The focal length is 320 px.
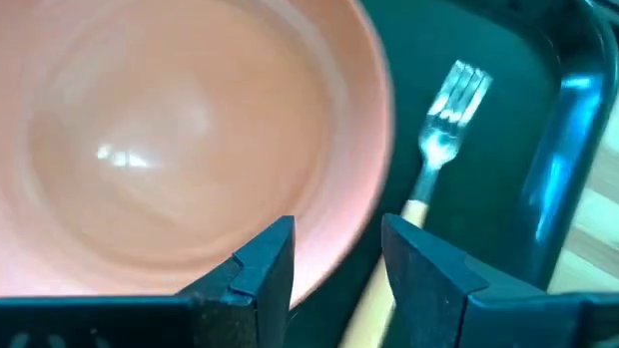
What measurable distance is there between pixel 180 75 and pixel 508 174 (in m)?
0.215

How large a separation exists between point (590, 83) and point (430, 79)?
0.096 m

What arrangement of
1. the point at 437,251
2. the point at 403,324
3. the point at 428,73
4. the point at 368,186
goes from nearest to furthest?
the point at 437,251 → the point at 368,186 → the point at 403,324 → the point at 428,73

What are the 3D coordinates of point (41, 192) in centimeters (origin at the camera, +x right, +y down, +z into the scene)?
(-15.5, 1.1, 18.5)

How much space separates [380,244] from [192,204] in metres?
0.114

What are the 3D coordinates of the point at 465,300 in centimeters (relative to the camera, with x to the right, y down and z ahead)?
(2.9, 2.3, 5.9)

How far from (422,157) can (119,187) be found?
185 millimetres

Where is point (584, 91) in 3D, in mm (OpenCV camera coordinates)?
(171, -52, 200)

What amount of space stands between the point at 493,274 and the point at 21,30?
0.853 ft

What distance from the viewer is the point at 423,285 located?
76 millimetres

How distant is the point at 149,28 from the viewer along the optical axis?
20.3 centimetres

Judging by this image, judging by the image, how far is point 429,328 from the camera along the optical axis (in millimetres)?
74

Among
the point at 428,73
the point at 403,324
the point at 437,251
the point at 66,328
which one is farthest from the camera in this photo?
the point at 428,73

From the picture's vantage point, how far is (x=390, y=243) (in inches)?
3.76

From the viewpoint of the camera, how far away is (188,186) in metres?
0.192

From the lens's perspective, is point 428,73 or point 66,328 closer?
point 66,328

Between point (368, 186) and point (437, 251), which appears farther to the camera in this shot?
point (368, 186)

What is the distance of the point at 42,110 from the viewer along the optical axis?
19.2 cm

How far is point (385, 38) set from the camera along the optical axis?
21.4 cm

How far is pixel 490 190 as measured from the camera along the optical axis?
0.658 ft

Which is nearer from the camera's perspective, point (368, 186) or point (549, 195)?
point (368, 186)

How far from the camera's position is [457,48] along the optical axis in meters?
0.215

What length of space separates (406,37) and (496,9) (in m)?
0.065
